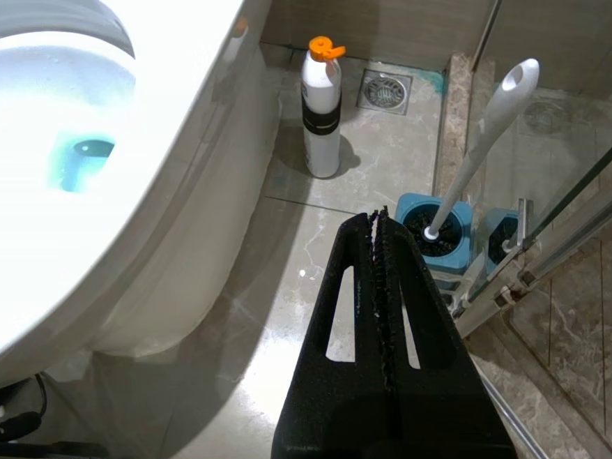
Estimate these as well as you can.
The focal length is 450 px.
Q1. Would you mind estimating how wide the white bottle is?
A1. Maybe 0.055 meters.

Q2. Is the breadth of the floor drain located at (385,86) smaller than 0.07 meters? Answer yes or no.
A2. No

Q3. As seen in the photo, which lies farther from the camera: the white bottle or the floor drain located at (385,86)?
A3. The floor drain is further.

